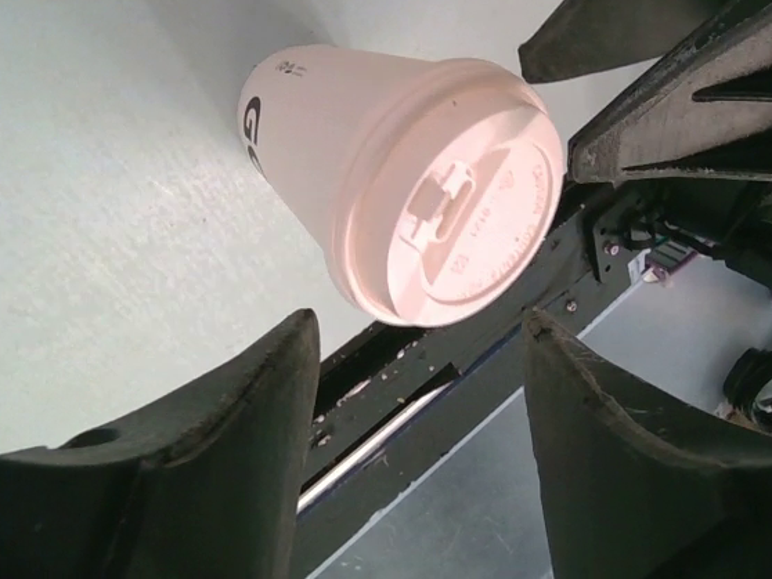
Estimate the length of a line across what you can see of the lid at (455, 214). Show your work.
Real span: about 8.0 cm
Edge pixels: (385, 320), (533, 98)
Span in pixels = sqrt((533 - 385)^2 + (320 - 98)^2) = 267 px
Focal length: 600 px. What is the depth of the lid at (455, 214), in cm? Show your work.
Depth = focal length * real span / span in pixels = 600 * 8.0 / 267 = 18.0 cm
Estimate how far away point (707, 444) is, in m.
0.066
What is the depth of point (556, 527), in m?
0.105
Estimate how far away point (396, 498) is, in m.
0.435
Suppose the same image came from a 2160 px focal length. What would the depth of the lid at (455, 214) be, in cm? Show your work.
Depth = focal length * real span / span in pixels = 2160 * 8.0 / 267 = 64.7 cm
